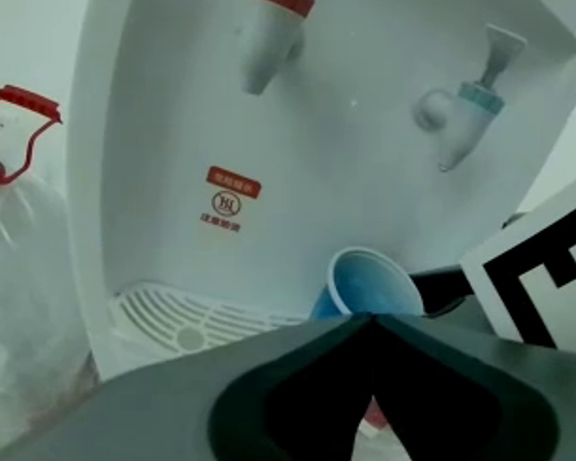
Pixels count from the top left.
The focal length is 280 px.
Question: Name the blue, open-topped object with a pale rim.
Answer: It is a cup.

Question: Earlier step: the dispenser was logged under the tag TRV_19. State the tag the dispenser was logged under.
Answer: The dispenser was logged under the tag TRV_19.

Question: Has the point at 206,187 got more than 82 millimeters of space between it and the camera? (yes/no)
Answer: yes

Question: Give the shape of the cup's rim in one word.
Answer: Round

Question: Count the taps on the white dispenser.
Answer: Two taps

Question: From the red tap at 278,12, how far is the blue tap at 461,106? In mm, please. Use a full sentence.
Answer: Taking depth into account, the red tap at 278,12 and the blue tap at 461,106 are 96 millimeters apart.

